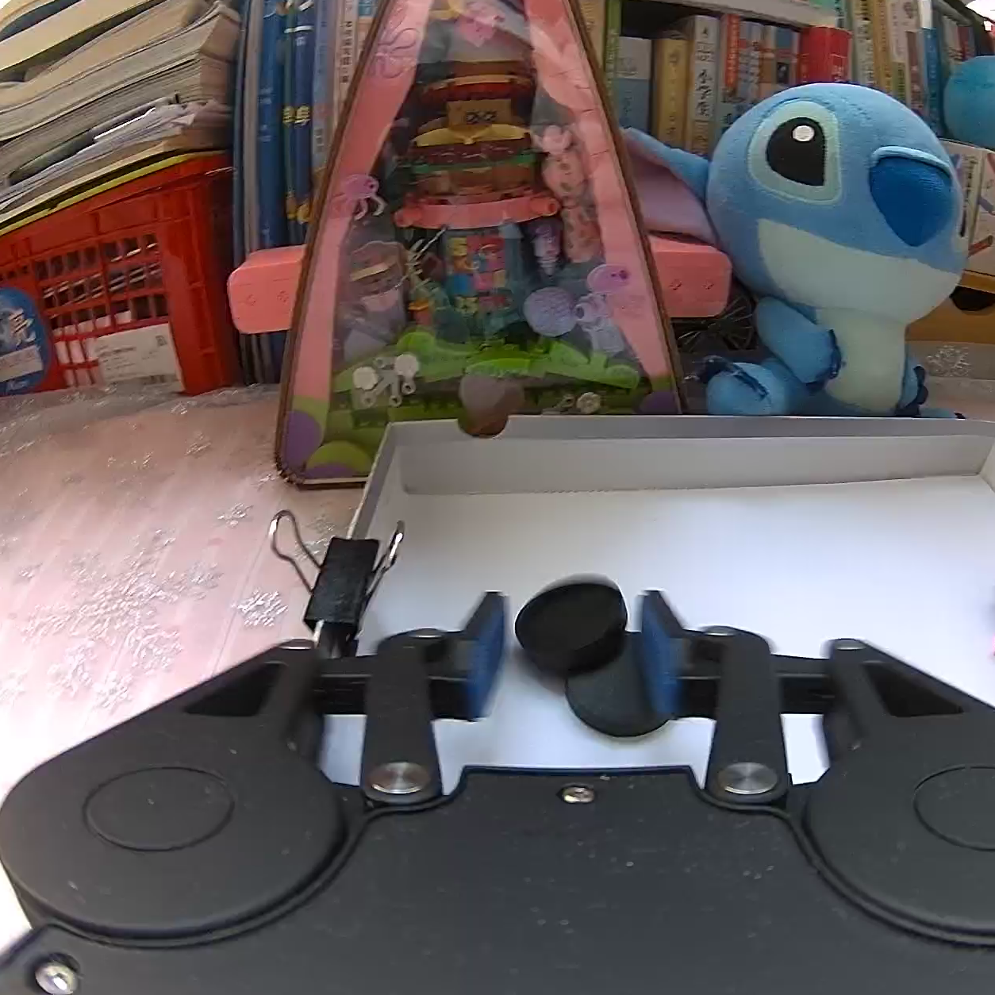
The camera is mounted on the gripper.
Input: If a tape measure were stretched from the shallow white box lid to the black disc, which way would it unroll in the image, left or right?
Output: Left
Input: Which half of the frame is the better place to drop a tool that must not touch the shallow white box lid, right or left?
Output: Left
Input: A graduated filter darkens the photo progressively toward its top edge. Which of the black disc or the shallow white box lid gets darkened more?
Output: The shallow white box lid
